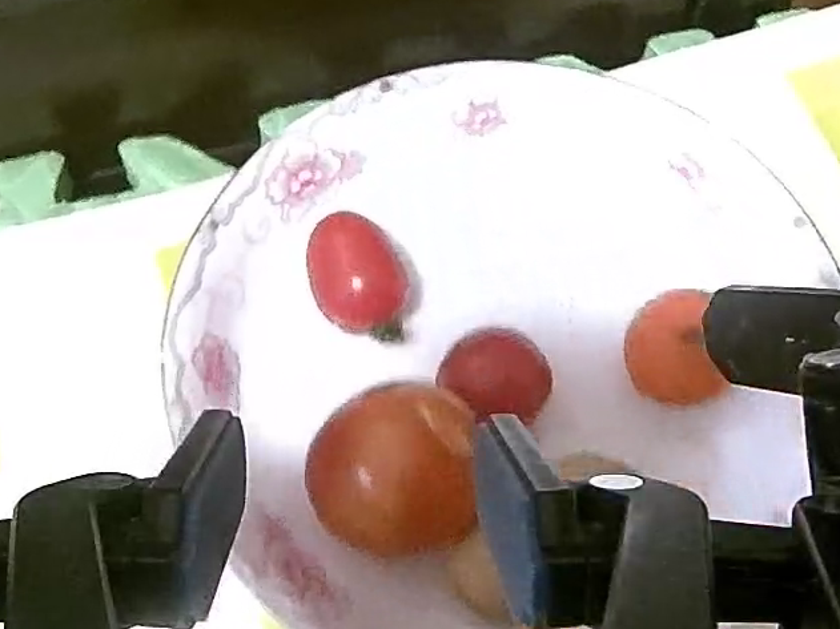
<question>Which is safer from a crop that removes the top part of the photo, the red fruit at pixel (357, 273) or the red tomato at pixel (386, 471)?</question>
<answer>The red tomato.</answer>
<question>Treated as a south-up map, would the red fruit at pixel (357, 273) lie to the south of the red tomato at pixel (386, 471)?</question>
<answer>Yes.</answer>
